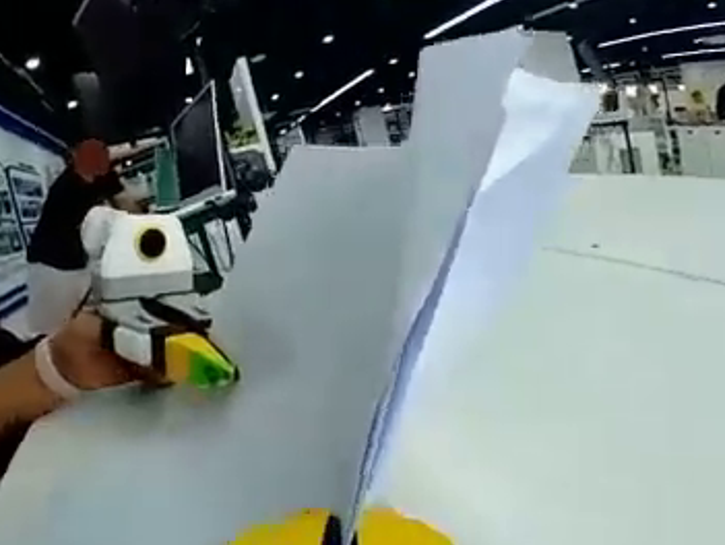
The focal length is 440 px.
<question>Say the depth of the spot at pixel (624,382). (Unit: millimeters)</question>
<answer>I'd estimate 197 millimeters.</answer>
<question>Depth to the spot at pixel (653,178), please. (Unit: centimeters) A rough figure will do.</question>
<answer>About 80 centimeters from the camera.</answer>
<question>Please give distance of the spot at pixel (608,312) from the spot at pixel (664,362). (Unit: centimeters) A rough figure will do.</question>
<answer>About 8 centimeters apart.</answer>
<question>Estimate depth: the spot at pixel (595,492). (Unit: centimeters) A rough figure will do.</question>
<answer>Close to 14 centimeters.</answer>
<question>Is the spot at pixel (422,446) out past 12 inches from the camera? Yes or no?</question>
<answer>no</answer>
